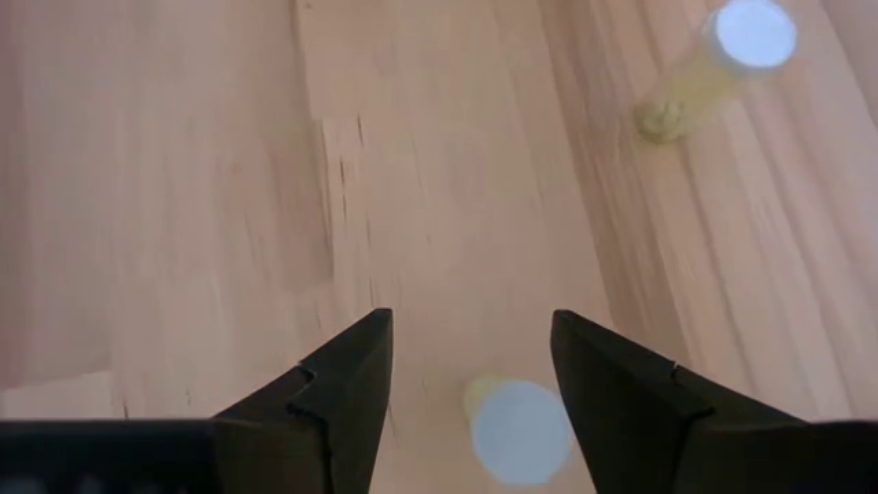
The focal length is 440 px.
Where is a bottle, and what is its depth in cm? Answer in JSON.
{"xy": [742, 48], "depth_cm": 14.3}
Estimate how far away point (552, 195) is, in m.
0.197
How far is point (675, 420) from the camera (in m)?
0.061
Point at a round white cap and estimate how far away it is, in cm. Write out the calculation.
Position in the image: (519, 426)
Edge pixels: (485, 397), (557, 469)
Size in pixels = √((557 − 485)² + (469 − 397)²) = 102 px
True size ≈ 2.6 cm
Distance = focal length × true size ÷ size in pixels = 440 × 2.6 ÷ 102 = 11.2 cm
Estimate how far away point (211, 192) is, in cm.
19.4
